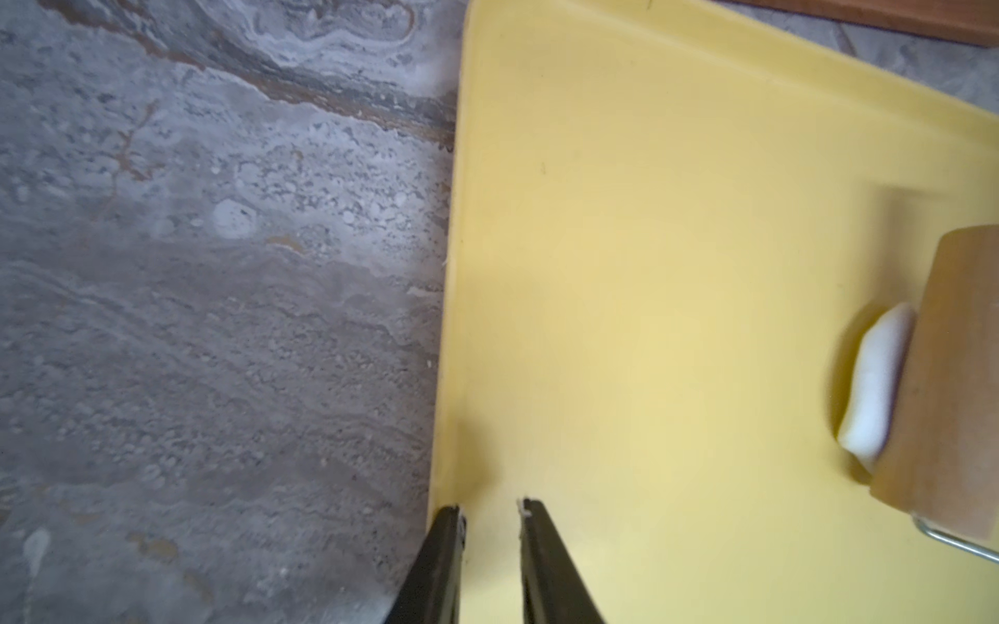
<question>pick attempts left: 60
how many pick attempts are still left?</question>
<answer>there are 60 pick attempts left.</answer>
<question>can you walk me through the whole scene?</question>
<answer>a yellow tray with a raised rim sits on a grey, stone-patterned surface. on the right side there's a tan, rounded object with a bit of metal at its lower end, and a small white piece right beside it. two dark gripper tips poke in from the bottom, and a strip of reddish brown shows at the top right.</answer>
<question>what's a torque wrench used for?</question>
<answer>it's used to tighten bolts or nuts to a specific torque.</answer>
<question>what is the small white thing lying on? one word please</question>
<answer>tray</answer>
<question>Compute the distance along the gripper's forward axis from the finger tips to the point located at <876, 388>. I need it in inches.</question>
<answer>2.0</answer>
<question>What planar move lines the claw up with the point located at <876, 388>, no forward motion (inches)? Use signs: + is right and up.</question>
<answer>(6.1, 0.1)</answer>
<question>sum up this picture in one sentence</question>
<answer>it's a close view from a gripper of a mostly empty yellow tray on a grey marbled surface, with a tan rounded object and a small white piece at the right.</answer>
